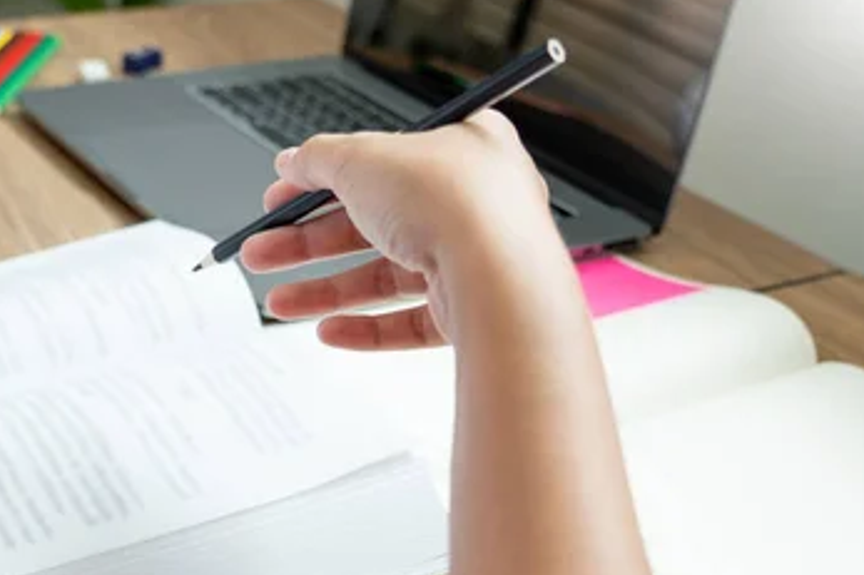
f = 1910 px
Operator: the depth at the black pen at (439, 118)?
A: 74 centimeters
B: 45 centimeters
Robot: A
